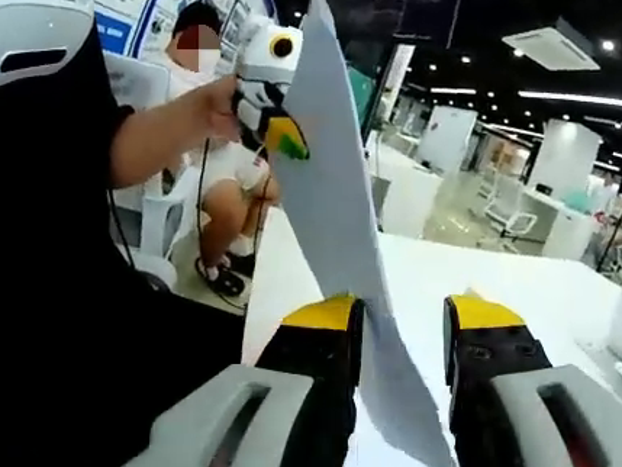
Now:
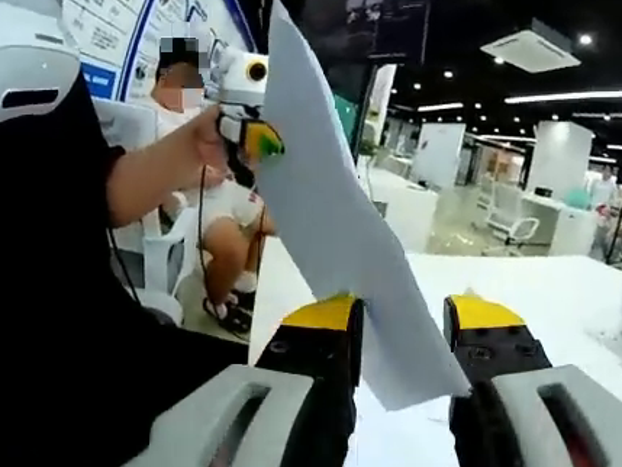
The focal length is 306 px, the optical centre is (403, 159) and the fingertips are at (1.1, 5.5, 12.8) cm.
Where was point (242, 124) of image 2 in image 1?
[263, 114]
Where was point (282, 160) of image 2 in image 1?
[304, 164]
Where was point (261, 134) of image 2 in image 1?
[284, 133]
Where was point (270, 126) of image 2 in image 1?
[294, 123]
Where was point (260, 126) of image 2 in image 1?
[283, 122]
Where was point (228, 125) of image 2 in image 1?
[246, 110]
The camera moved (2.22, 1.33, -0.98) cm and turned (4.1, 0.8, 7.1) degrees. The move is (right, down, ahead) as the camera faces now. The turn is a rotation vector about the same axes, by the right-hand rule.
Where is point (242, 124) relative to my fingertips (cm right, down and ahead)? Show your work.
In image 1: (263, 114)
Lens distortion: too large to triangulate
Depth by eye ≈ 27.8 cm
Right of the camera ≈ -16.2 cm
Down from the camera ≈ -3.6 cm
Offset = (right, down, depth) - fingertips = (-16.2, -3.6, 27.8) - (1.1, 5.5, 12.8) = (-17.3, -9.1, 15.0) cm
Is that point where the fingertips would close? no
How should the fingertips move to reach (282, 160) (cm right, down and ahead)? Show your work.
In image 1: (304, 164)
Lens distortion: too large to triangulate
Depth by eye ≈ 25.4 cm
Right of the camera ≈ -10.6 cm
Down from the camera ≈ 0.1 cm
Offset = (right, down, depth) - fingertips = (-10.6, 0.1, 25.4) - (1.1, 5.5, 12.8) = (-11.7, -5.4, 12.6) cm
Is that point where the fingertips would close? no
